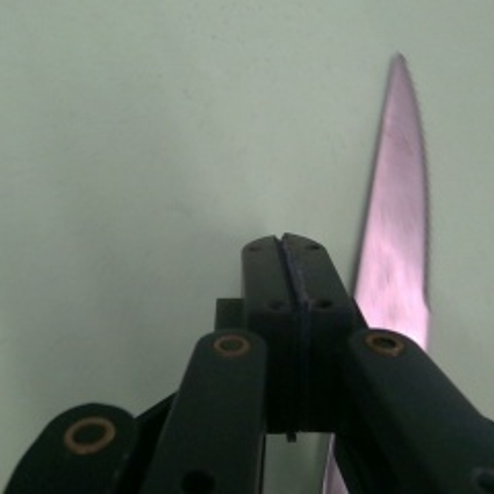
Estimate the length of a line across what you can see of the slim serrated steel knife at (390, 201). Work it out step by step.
Actual size ≈ 1.5 cm
Edges: (370, 202), (427, 201)
Size in the image = √((427 − 370)² + (202 − 201)²) = 57 px
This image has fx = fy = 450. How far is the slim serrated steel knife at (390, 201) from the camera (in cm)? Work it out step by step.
Depth = focal length × actual size ÷ size in the image = 450 × 1.5 ÷ 57 = 11.8 cm
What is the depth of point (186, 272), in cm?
12.6
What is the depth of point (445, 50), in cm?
12.6
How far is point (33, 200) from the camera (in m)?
0.136
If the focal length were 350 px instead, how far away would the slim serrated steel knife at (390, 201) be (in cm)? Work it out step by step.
Depth = focal length × actual size ÷ size in the image = 350 × 1.5 ÷ 57 = 9.2 cm
